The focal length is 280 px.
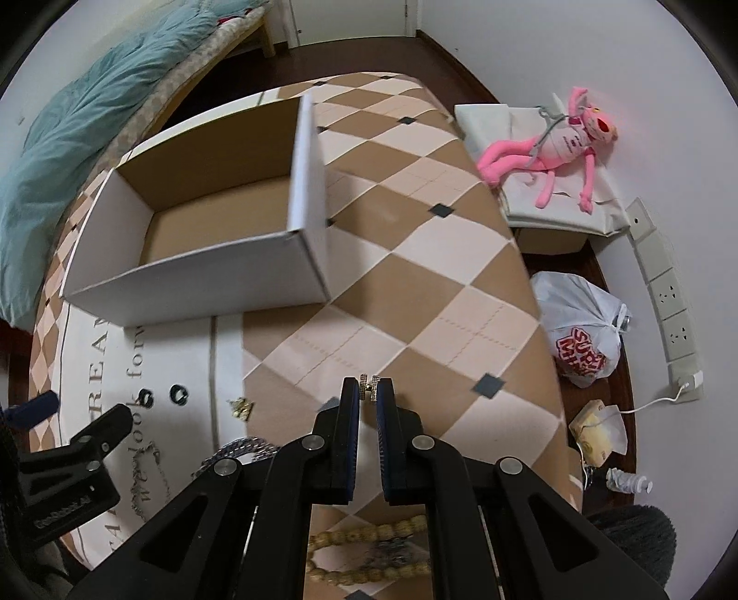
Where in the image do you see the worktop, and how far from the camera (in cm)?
[415, 286], 16.3 cm

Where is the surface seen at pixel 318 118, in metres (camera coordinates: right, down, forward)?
(-0.047, -0.193, 0.230)

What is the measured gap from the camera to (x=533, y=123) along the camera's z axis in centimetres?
53.9

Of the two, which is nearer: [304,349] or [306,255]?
[306,255]

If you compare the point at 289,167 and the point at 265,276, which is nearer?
the point at 265,276

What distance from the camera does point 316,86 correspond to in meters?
0.26

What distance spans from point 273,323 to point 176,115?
1807 millimetres

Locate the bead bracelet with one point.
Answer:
[369,549]

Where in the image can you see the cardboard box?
(202,230)

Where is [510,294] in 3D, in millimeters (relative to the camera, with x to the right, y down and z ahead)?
(86, -12, 156)

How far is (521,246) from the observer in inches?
21.53

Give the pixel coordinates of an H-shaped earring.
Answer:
(369,387)

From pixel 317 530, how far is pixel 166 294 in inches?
6.01

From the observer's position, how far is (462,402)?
0.453 ft

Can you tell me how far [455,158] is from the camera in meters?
0.20

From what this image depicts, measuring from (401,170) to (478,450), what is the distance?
0.644ft

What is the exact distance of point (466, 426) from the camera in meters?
0.13

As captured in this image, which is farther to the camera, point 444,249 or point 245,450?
point 444,249

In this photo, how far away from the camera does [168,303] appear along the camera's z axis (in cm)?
13.7

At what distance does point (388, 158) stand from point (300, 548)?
23.6 centimetres

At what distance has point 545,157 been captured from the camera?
0.49 meters
